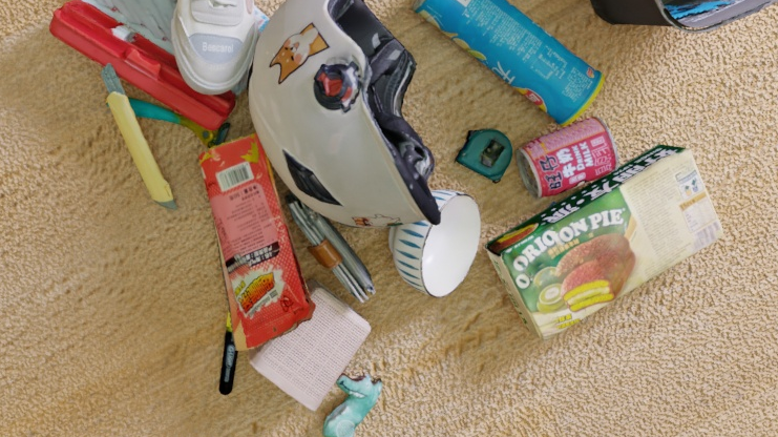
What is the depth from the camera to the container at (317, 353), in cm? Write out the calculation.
Edge pixels: (345, 303), (280, 388)
Physical size across the line of sight ≈ 11.8 cm
Size in pixels = √((345 - 280)² + (388 - 303)²) = 107 px
Focal length ≈ 960 px
Distance = focal length · physical size / size in pixels = 960 · 11.8 / 107 = 105.9 cm
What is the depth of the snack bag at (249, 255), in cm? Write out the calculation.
Edge pixels: (219, 144), (281, 335)
Physical size across the line of sight ≈ 20.8 cm
Size in pixels = √((281 - 219)² + (335 - 144)²) = 201 px
Distance = focal length · physical size / size in pixels = 960 · 20.8 / 201 = 99.3 cm
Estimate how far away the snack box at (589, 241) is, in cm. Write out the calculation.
Edge pixels: (509, 297), (705, 184)
Physical size across the line of sight ≈ 24.9 cm
Size in pixels = √((705 - 509)² + (297 - 184)²) = 226 px
Distance = focal length · physical size / size in pixels = 960 · 24.9 / 226 = 105.8 cm
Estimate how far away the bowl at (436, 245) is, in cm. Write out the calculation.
Edge pixels: (434, 190), (434, 297)
Physical size across the line of sight ≈ 11.6 cm
Size in pixels = 297 - 190 = 107 px
Distance = focal length · physical size / size in pixels = 960 · 11.6 / 107 = 104.1 cm
